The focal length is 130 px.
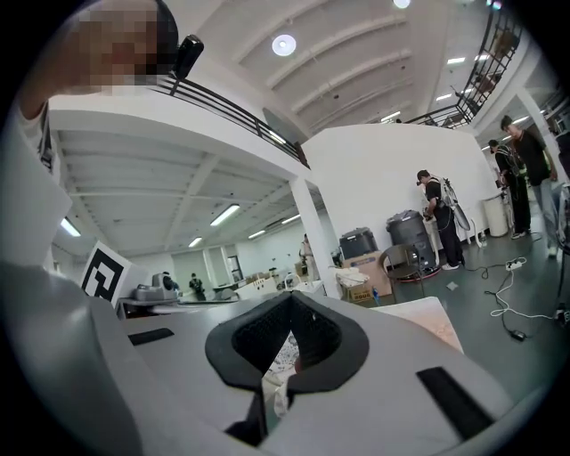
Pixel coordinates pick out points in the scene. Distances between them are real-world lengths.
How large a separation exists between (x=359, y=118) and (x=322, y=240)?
6659 mm

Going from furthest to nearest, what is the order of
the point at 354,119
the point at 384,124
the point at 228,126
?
the point at 354,119, the point at 384,124, the point at 228,126

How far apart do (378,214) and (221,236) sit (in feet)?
16.486

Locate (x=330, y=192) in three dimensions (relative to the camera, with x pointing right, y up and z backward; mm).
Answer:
(916, 749, -2824)

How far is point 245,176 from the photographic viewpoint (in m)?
2.180

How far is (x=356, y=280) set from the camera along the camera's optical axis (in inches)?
53.94

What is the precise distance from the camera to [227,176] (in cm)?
200.2

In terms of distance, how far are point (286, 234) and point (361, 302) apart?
414.8cm

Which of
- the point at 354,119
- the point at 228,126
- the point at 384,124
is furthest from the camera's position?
the point at 354,119

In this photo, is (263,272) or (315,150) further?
(263,272)

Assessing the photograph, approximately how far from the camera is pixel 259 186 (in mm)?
2670

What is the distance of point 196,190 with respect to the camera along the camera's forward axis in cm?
171.6

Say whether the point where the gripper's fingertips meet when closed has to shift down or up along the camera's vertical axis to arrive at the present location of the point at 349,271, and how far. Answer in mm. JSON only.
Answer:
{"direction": "down", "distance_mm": 487}

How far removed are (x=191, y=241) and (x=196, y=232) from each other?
598 mm

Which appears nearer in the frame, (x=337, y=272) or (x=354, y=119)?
(x=337, y=272)

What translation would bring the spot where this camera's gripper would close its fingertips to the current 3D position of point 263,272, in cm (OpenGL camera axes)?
(-111.3, -194.6, -550.1)

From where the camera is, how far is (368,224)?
7.965 ft

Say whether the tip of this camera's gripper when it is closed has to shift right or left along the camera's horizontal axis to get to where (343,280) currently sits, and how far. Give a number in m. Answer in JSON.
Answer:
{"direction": "right", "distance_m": 0.629}

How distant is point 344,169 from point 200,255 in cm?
570.1

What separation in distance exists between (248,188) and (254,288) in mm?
3084

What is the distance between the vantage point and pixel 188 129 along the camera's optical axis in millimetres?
811

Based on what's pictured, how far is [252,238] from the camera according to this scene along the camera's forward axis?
5.665m

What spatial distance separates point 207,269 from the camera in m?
4.800

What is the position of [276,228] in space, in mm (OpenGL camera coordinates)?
(-513, -61, -5511)

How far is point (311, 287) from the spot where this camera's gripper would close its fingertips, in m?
1.782

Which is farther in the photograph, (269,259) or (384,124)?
(269,259)

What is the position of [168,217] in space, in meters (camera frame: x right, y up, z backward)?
(-2.674, 0.205, -2.403)
